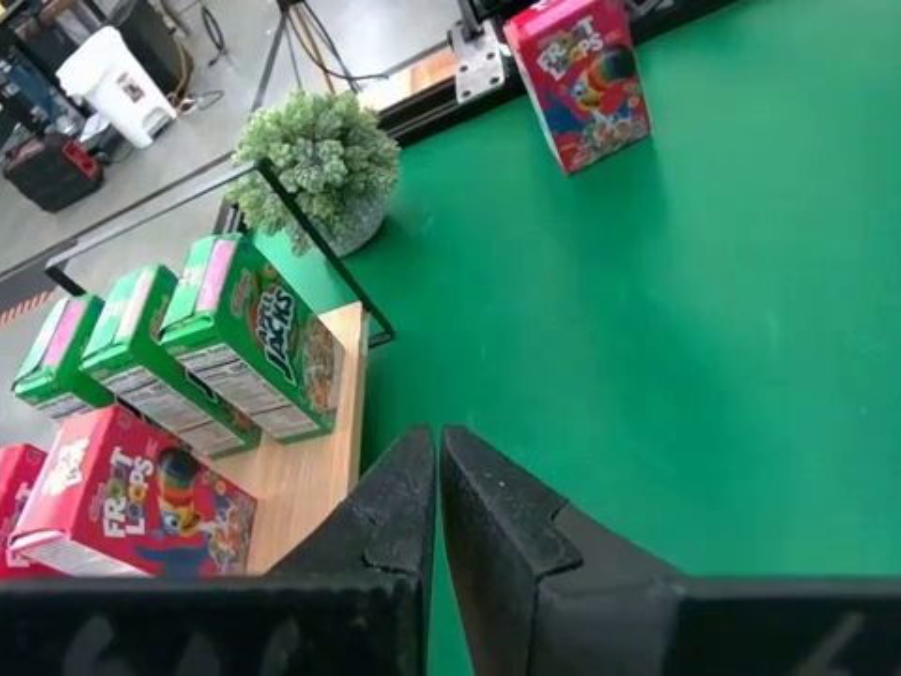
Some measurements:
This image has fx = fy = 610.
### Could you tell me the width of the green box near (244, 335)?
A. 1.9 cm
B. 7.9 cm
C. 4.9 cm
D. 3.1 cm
B

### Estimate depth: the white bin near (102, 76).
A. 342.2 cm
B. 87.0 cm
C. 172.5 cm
A

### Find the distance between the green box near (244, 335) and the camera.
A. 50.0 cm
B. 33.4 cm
B

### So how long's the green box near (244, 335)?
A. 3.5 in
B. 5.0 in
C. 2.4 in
B

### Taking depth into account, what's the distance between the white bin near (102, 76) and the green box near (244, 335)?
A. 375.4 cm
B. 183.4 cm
A

